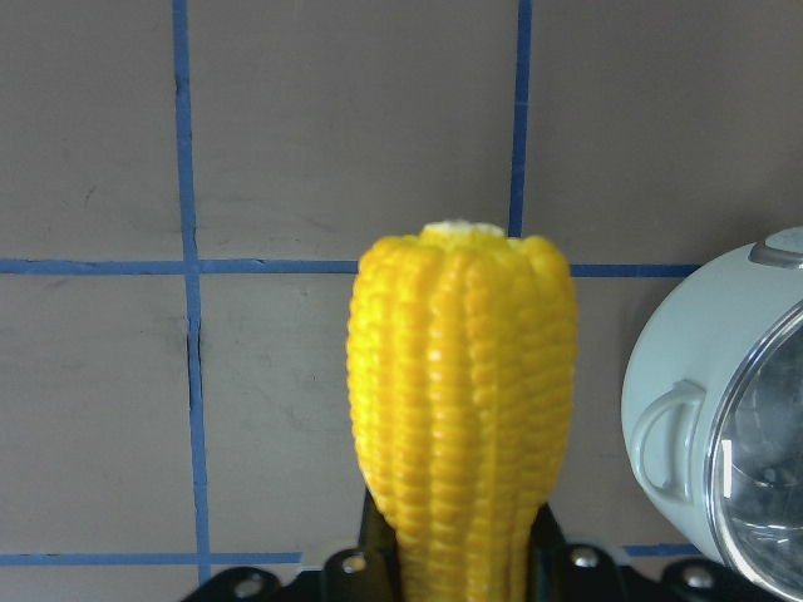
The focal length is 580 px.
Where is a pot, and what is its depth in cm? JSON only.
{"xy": [678, 400], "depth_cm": 33.5}
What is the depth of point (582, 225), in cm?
43.7
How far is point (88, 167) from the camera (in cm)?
41.1
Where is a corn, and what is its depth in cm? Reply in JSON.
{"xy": [462, 400], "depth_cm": 11.5}
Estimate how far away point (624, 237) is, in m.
0.44
